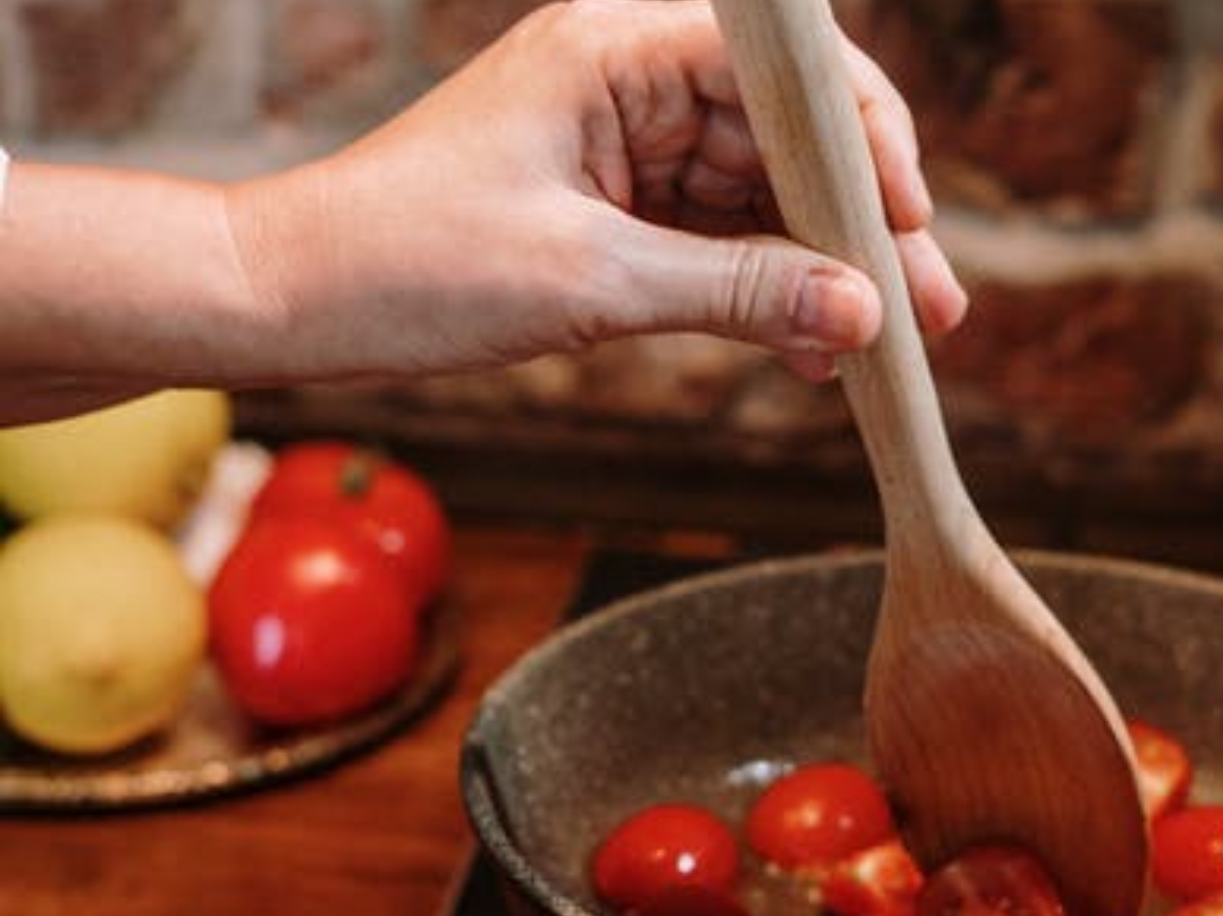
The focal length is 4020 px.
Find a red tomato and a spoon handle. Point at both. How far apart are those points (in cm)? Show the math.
Red tomato: pixel (311, 620), depth ≈ 115.2 cm
Spoon handle: pixel (794, 67), depth ≈ 92.4 cm
Gap across the image ≈ 19.0 cm
Depth gap = 115.2 - 92.4 = 22.8 cm
Total distance = √(gap across the image² + depth gap²) = √(19.0² + 22.8²) = 29.7 cm
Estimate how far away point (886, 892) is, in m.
1.02
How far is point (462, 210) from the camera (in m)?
0.94
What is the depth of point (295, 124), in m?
1.29
